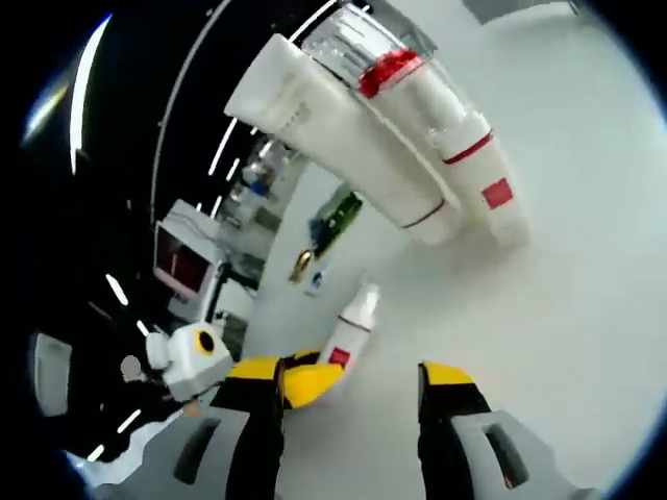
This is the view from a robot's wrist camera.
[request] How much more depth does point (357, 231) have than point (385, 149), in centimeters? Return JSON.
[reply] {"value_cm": 16.9}
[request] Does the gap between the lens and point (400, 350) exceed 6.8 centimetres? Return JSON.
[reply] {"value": true}
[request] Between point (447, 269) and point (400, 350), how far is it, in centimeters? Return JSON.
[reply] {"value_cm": 7.0}
